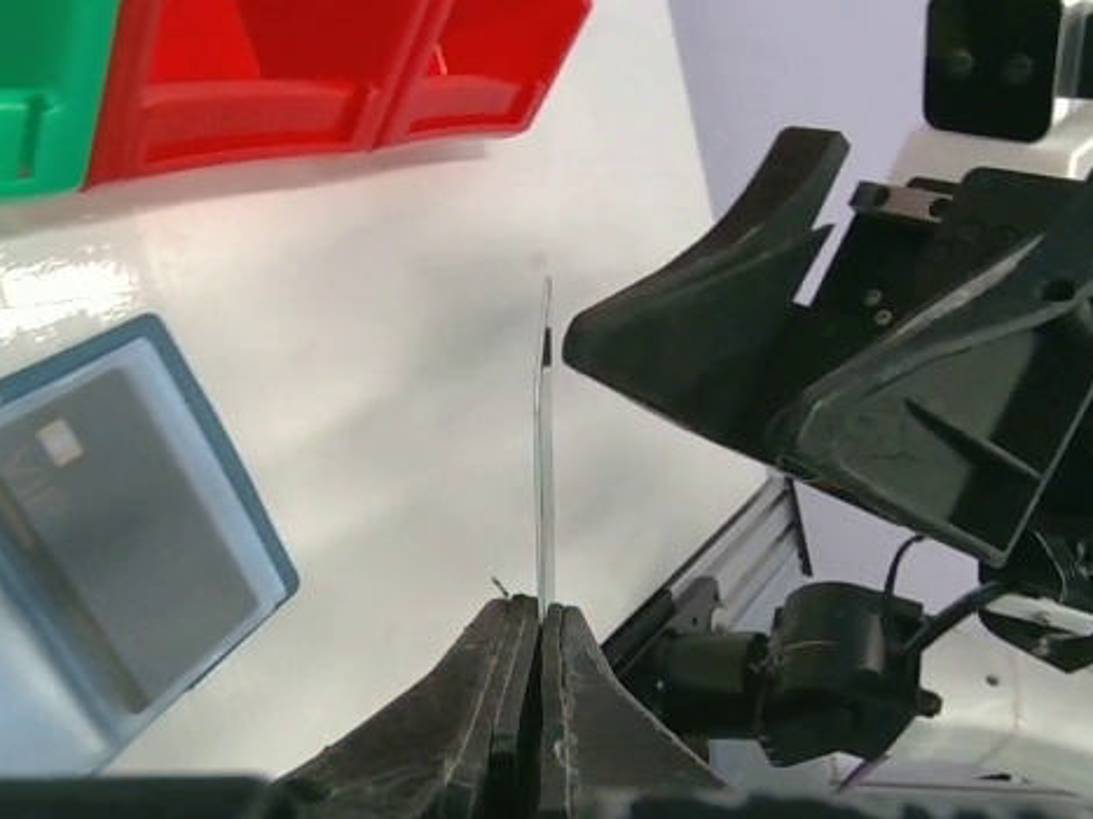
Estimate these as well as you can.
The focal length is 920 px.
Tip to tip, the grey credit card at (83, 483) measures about 86 mm.
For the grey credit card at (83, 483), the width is 53 mm.
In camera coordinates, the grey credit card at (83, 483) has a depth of 248 mm.
